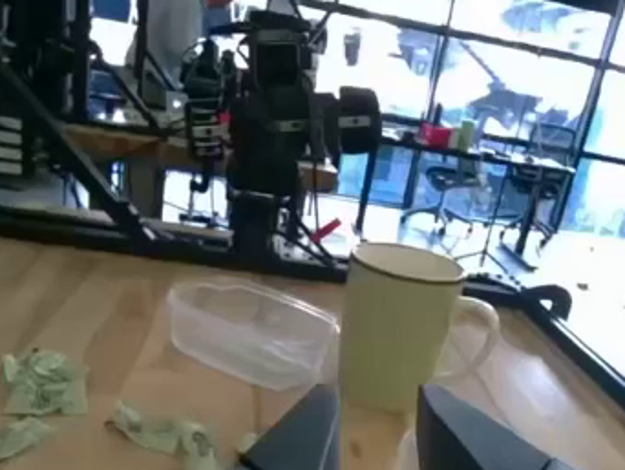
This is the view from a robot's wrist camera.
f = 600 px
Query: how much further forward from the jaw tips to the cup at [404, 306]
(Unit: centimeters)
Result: Roughly 32.0 centimeters ahead of the tips.
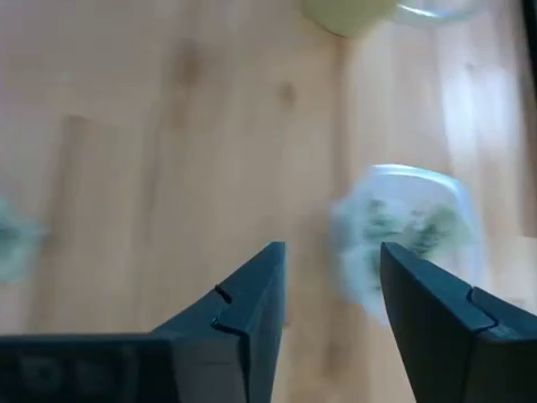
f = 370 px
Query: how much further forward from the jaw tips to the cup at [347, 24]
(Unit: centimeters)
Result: Roughly 20.3 centimeters ahead of the tips.
